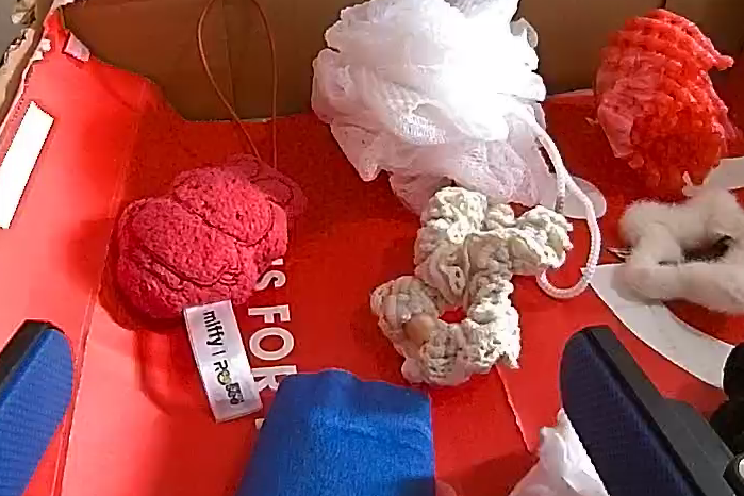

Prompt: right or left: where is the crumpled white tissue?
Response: right

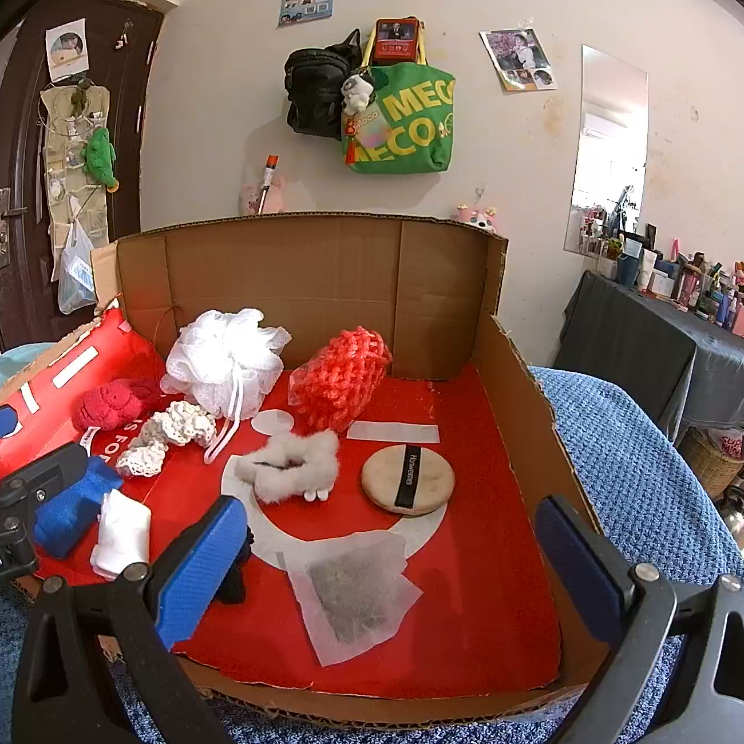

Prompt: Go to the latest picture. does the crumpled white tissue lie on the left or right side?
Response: left

